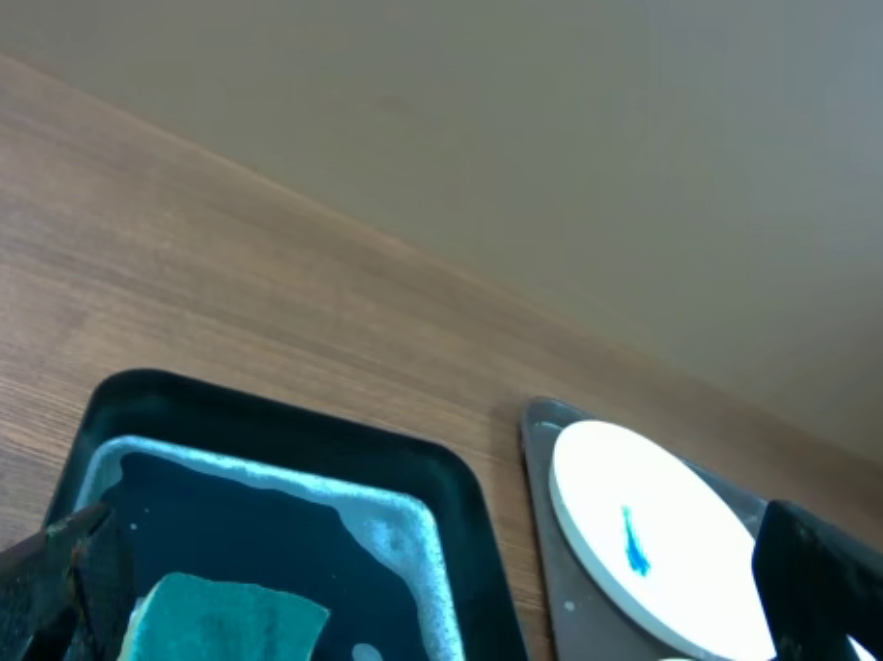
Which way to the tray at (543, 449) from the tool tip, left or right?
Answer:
right
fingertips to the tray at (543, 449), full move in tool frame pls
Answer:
7.2 centimetres right, 21.6 centimetres down and 29.5 centimetres forward
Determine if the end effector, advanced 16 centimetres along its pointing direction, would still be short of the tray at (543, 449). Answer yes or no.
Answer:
yes
